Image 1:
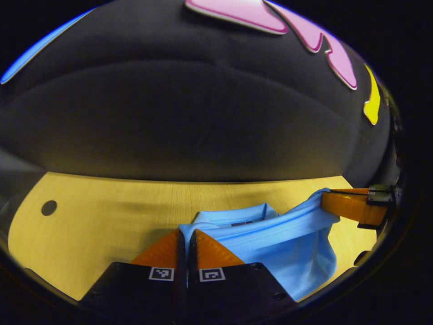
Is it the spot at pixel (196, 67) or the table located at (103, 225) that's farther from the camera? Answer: The table located at (103, 225).
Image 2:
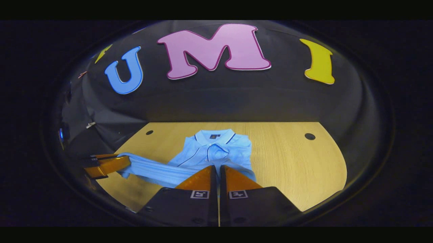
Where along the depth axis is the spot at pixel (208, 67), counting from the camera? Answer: Around 29.2 centimetres.
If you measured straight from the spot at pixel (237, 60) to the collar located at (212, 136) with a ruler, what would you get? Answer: Around 38.2 centimetres.
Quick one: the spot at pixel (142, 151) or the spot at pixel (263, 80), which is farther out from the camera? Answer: The spot at pixel (142, 151).
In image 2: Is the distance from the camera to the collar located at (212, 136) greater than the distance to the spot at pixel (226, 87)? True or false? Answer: True.
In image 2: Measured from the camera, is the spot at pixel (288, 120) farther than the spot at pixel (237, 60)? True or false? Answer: True.
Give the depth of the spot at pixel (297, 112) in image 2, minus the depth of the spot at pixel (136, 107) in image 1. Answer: 24.9 centimetres.
